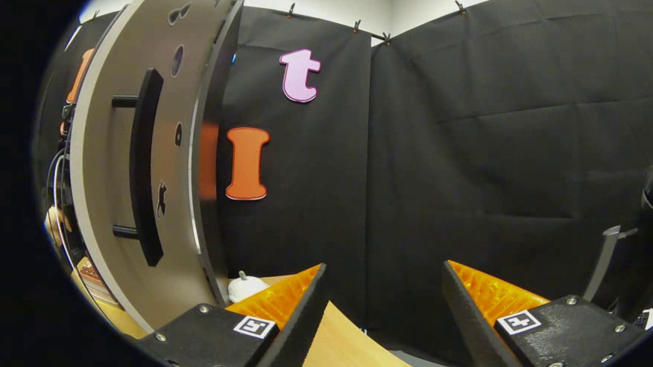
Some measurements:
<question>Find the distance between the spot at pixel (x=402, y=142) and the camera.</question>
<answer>Close to 993 mm.</answer>
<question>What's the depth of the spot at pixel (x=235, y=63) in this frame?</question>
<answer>Its depth is about 864 mm.</answer>
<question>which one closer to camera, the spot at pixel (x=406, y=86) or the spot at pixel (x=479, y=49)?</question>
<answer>The spot at pixel (x=479, y=49), by the look of it.</answer>
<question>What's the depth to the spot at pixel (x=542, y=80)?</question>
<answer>Around 426 mm.</answer>
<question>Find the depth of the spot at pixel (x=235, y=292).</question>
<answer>The depth is 558 mm.</answer>
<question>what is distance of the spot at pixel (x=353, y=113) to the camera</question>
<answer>Approximately 1128 mm.</answer>
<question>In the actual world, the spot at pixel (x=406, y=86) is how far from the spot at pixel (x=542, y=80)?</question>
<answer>My estimate is 641 mm.</answer>
